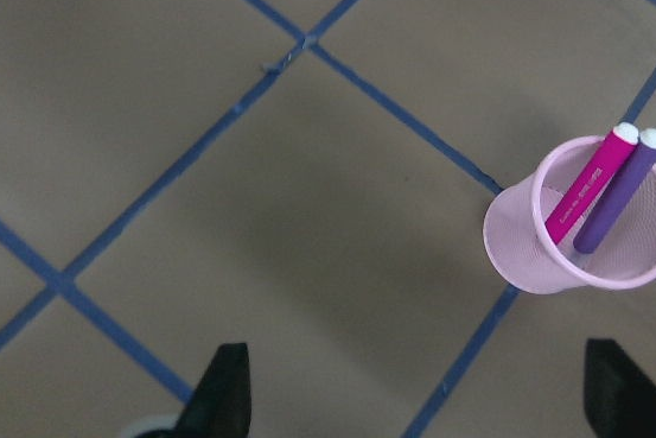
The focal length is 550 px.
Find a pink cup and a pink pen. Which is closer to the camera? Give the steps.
Pink cup: at (637, 248), depth ≈ 33.5 cm
Pink pen: at (619, 144), depth ≈ 30.3 cm
Compare the depths: 30.3 < 33.5
Closer: pink pen
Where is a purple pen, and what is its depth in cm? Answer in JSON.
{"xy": [635, 170], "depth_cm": 30.8}
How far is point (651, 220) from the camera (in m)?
0.336
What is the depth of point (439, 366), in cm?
39.2
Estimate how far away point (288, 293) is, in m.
0.384
